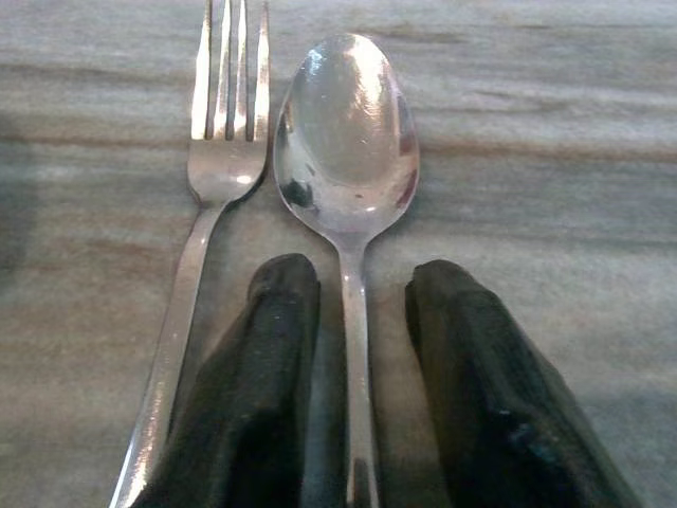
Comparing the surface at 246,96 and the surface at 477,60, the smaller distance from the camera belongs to the surface at 246,96.
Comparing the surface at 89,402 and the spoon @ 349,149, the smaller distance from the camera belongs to the surface at 89,402.
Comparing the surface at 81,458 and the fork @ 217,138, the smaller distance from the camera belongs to the surface at 81,458.
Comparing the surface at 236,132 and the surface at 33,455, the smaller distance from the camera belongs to the surface at 33,455.
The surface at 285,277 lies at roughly 9.3 cm from the camera.
